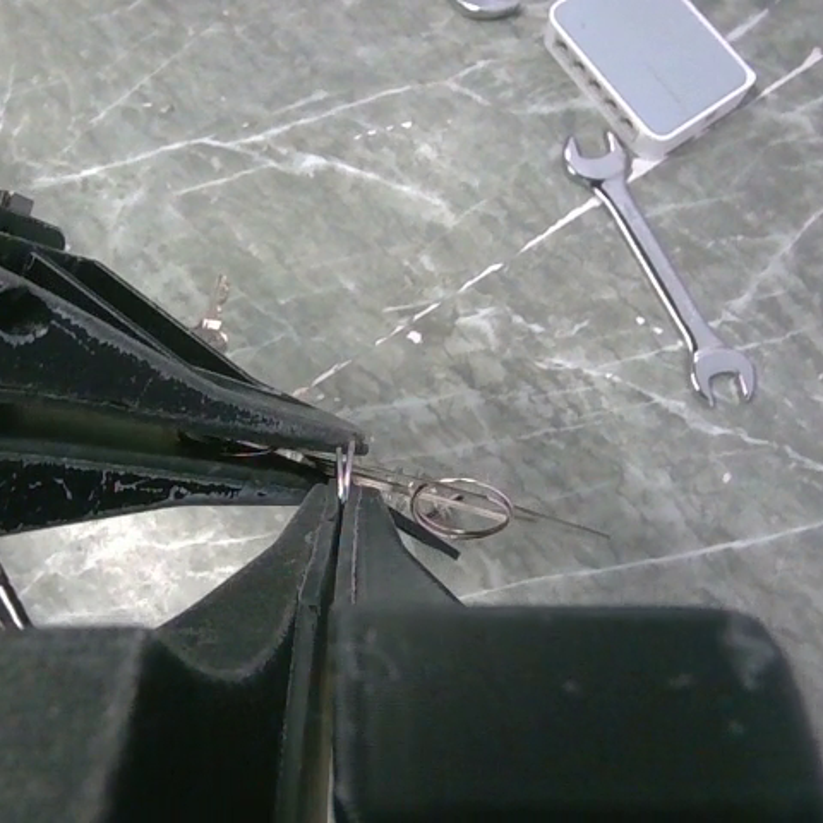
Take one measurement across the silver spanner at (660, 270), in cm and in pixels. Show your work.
Physical size ≈ 13.9 cm
Opposite edges: (594, 157), (722, 375)
Size in the image = sqrt((722 - 594)^2 + (375 - 157)^2) = 253 px
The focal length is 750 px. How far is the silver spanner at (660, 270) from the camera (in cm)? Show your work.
Depth = focal length * physical size / size in the image = 750 * 13.9 / 253 = 41.2 cm
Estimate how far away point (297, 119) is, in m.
0.438
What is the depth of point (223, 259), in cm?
42.4
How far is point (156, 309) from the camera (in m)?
0.171
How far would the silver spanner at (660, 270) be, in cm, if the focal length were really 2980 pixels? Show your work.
Depth = focal length * physical size / size in the image = 2980 * 13.9 / 253 = 163.7 cm
